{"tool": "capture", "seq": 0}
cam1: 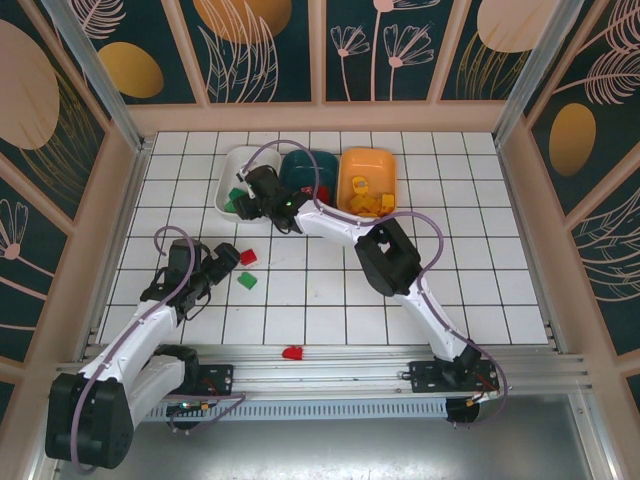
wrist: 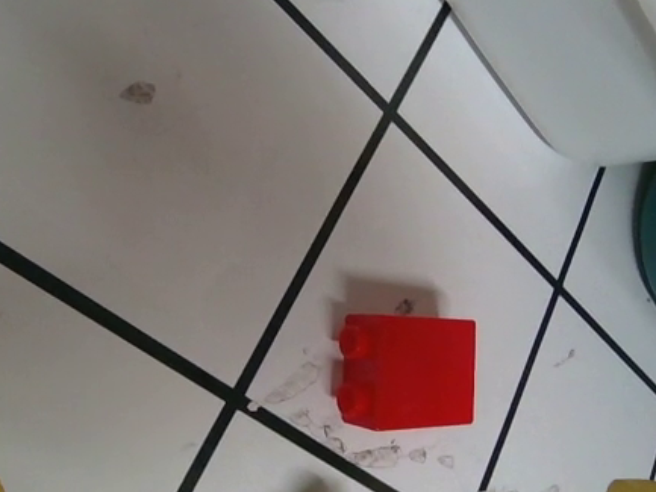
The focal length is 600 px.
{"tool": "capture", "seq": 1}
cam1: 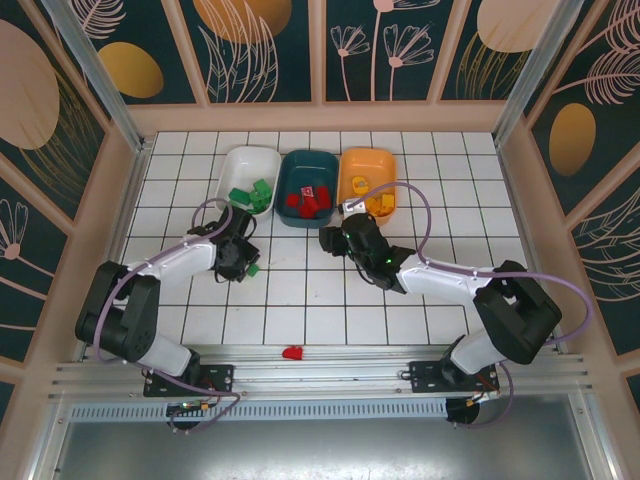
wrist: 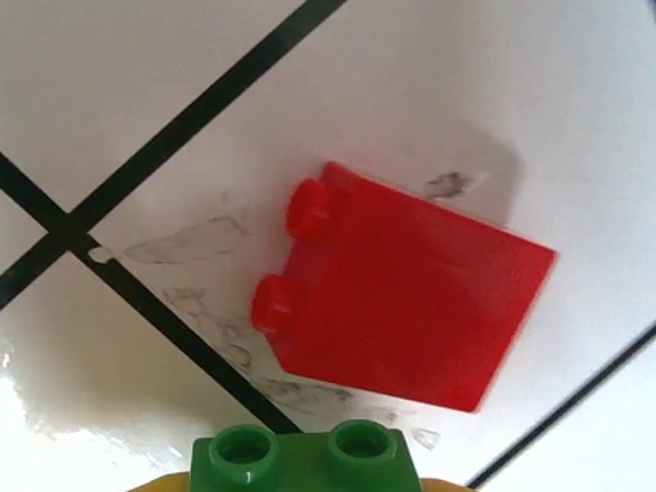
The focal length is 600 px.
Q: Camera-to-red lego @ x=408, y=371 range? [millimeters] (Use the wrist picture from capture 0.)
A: About 167 mm.
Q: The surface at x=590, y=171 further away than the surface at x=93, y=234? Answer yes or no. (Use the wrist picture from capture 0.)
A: Yes.
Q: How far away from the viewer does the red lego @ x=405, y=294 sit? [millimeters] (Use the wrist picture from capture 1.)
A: About 93 mm.
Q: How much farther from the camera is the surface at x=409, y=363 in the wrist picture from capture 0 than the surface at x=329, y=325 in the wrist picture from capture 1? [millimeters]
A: 77 mm.
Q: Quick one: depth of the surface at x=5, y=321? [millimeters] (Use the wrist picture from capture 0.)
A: About 123 mm.
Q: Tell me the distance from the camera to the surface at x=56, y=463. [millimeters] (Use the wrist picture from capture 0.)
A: About 125 mm.
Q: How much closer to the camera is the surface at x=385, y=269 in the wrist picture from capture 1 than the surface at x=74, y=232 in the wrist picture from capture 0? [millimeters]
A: 43 mm.
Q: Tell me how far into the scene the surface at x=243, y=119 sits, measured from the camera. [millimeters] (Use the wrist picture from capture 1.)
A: About 92 mm.
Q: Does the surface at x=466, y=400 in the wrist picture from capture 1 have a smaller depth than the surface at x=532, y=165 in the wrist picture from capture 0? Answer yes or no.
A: Yes.
